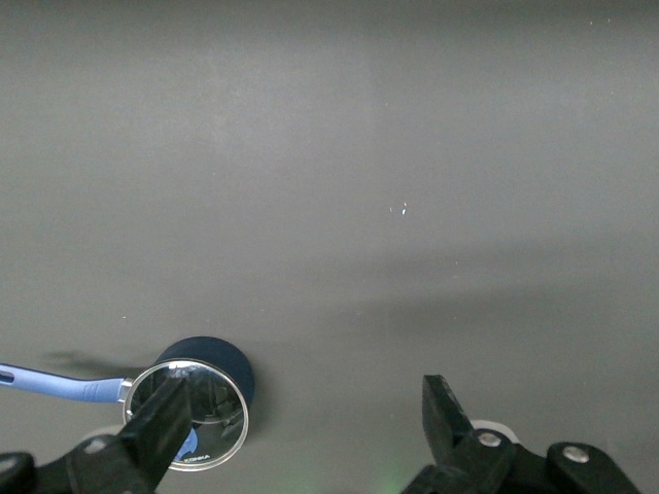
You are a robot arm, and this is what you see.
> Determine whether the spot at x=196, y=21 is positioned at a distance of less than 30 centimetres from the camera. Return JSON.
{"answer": false}
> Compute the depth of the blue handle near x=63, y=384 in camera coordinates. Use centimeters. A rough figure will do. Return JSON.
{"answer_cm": 54}
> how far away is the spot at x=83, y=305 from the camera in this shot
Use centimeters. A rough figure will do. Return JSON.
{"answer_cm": 60}
